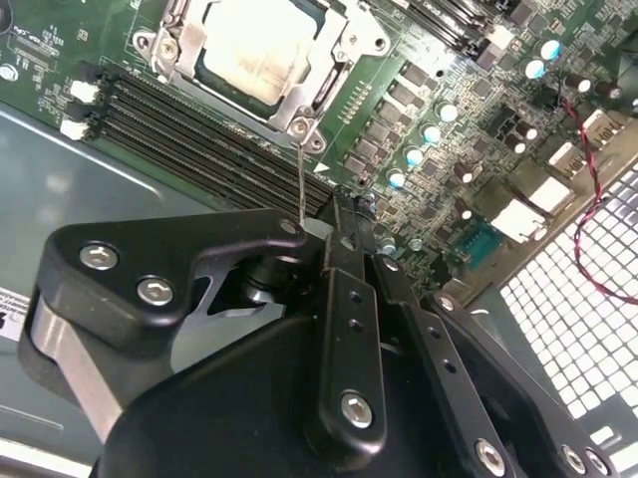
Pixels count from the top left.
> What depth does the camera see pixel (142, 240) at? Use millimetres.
78 millimetres.
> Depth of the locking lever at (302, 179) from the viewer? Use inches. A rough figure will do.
8 inches.
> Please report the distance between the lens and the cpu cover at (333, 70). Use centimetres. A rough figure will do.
18 centimetres.
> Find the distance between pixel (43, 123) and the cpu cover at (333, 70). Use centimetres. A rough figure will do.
15 centimetres.
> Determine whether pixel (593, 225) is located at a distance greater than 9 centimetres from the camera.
Yes.
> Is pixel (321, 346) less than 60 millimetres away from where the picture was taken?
No.
